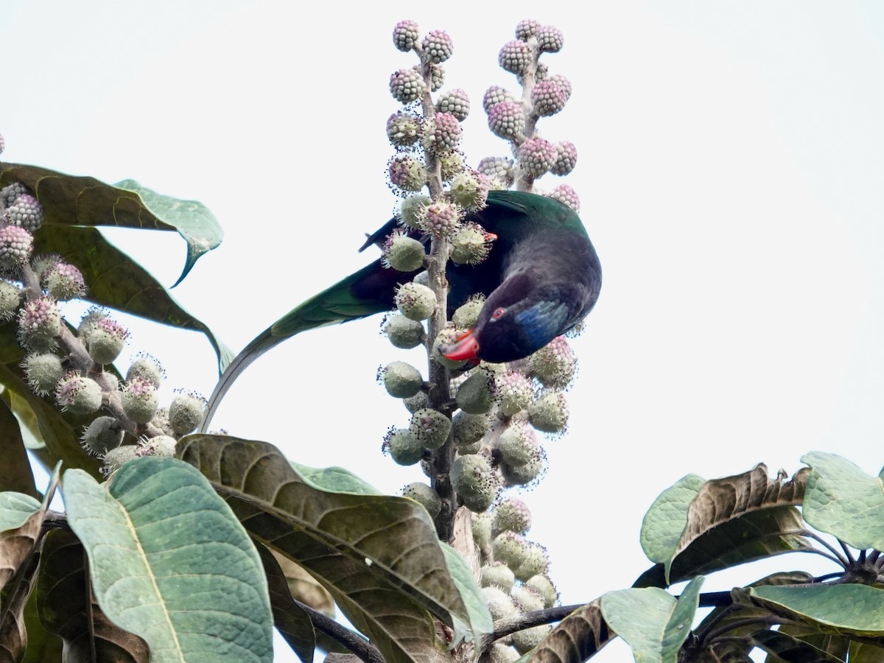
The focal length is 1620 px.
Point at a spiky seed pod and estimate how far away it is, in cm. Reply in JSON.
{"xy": [474, 481], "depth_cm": 56.2}
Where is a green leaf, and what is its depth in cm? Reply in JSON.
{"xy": [181, 221], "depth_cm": 54.6}
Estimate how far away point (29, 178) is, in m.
0.587
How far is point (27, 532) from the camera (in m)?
0.445
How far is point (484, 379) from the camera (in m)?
0.584
